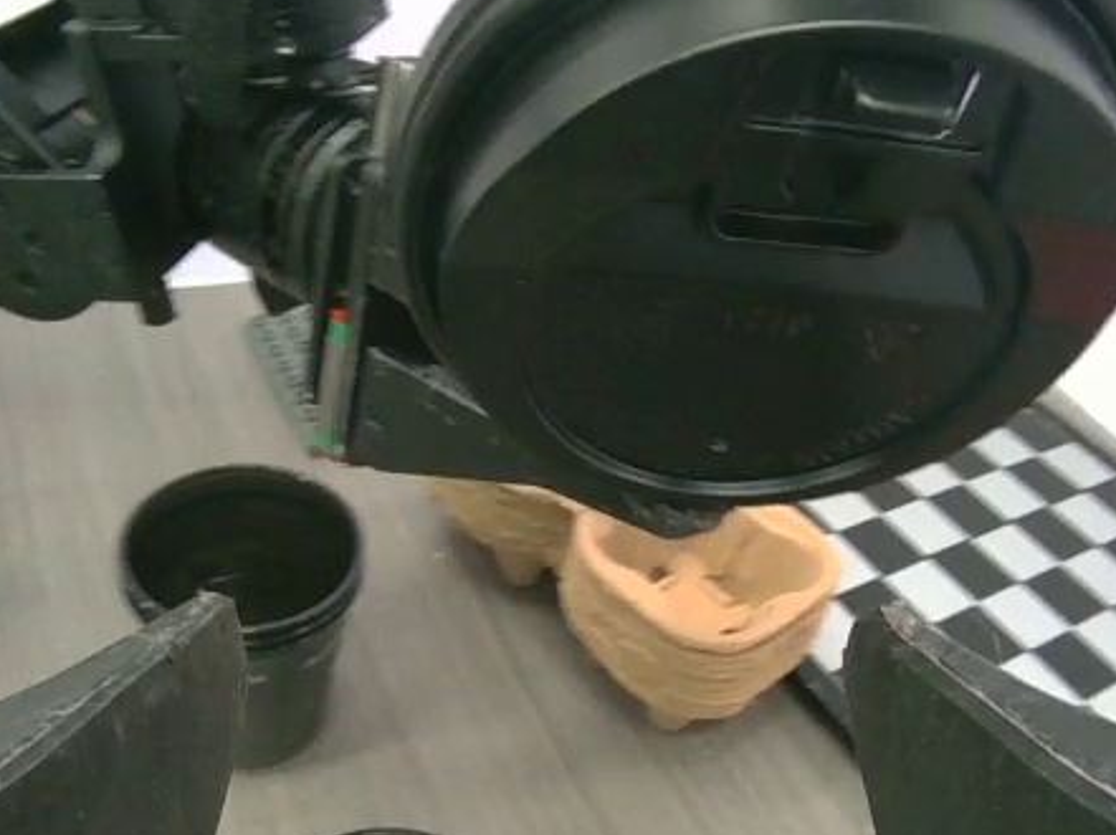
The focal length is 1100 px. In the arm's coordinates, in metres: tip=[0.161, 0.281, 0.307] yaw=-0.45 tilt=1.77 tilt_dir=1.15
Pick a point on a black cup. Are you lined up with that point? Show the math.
Black cup: at (244, 535)
Going straight down, the gripper lands at: (541, 631)
Error right in the image ≈ -0.093 m
Error up in the image ≈ 0.236 m
Image right, in the arm's axes = (cos(yaw), sin(yaw)) = (cos(-0.45), sin(-0.45)) = (0.900, -0.435)
Image up, in the arm's axes = (-sin(yaw), cos(yaw)) = (0.435, 0.900)
Move = error right × image right + error up × image up = -0.093 × (0.900, -0.435) + 0.236 × (0.435, 0.900) = (0.019, 0.253) m
Target = tip + move = (0.161, 0.281) + (0.019, 0.253) = (0.180, 0.534) m
Distance to move = √(0.019² + 0.253²) = 0.254 m
Lined up (within 0.02 m)? 0.254 ≥ 0.02, so no
